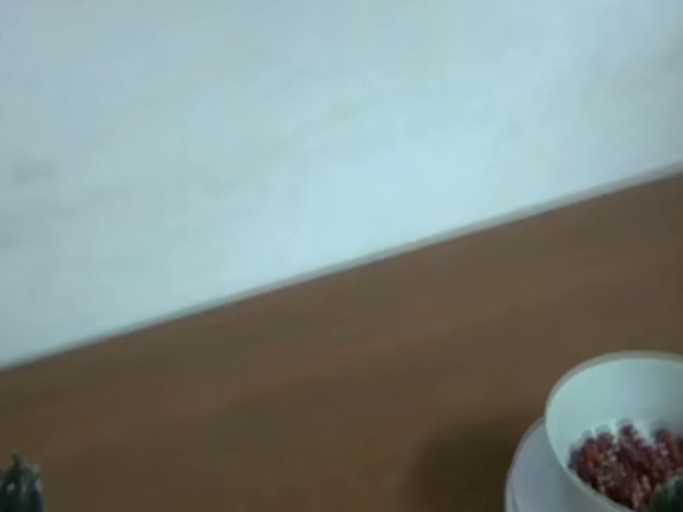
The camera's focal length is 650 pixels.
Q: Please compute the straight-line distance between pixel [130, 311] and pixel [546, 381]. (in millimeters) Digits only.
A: 383
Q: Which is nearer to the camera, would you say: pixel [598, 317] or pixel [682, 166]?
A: pixel [598, 317]
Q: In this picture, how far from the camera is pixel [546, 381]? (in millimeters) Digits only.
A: 494
